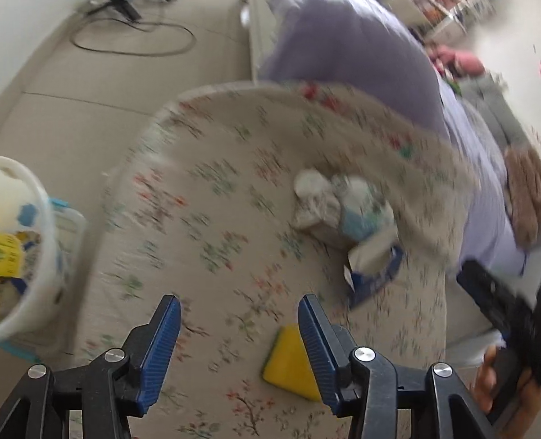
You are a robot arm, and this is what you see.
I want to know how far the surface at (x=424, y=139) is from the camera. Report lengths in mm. 319 mm
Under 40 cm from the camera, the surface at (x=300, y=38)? Yes
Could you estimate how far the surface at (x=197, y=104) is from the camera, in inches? 11.7 in
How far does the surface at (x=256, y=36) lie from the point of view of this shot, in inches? 35.3 in
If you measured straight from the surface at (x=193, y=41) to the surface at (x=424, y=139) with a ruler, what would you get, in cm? 92.1 cm
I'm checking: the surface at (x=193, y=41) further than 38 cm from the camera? Yes
